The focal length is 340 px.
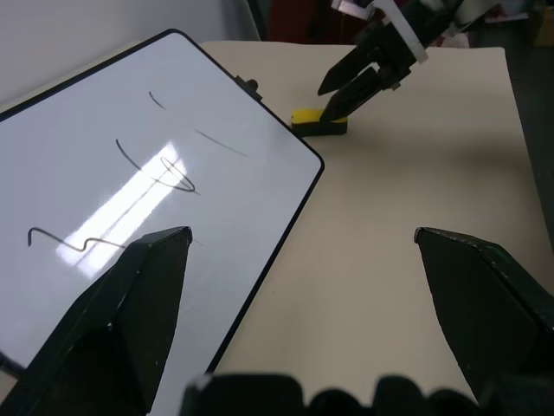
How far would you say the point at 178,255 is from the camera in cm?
9.3

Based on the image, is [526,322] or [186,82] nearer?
[526,322]

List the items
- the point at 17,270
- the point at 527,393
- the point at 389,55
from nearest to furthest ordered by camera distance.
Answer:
the point at 527,393, the point at 17,270, the point at 389,55

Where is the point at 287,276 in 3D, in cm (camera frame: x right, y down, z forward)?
(0.9, 5.4, 27.8)

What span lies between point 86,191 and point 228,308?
5.17 inches

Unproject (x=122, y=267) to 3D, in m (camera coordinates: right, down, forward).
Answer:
(-0.031, 0.012, 0.069)

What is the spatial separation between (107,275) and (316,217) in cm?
26.4

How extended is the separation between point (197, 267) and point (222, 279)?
0.021 metres

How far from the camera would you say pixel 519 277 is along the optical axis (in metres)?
0.066

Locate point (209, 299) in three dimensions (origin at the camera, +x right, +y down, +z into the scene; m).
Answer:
(-0.051, 0.067, 0.255)

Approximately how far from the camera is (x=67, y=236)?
21.8 cm

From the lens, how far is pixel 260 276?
278 mm

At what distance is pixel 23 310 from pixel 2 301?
0.012 meters

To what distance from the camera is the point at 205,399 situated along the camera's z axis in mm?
47

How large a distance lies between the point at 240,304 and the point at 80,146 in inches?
6.48

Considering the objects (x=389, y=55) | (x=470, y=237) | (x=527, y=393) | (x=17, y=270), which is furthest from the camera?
(x=389, y=55)

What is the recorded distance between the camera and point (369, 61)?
334 millimetres

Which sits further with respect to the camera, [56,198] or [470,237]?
[56,198]

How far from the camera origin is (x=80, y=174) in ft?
0.773

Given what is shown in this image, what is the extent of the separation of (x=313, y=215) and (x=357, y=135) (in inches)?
5.53

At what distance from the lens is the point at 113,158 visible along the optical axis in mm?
254

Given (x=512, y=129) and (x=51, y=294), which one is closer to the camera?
(x=51, y=294)

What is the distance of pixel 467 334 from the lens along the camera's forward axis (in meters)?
0.077
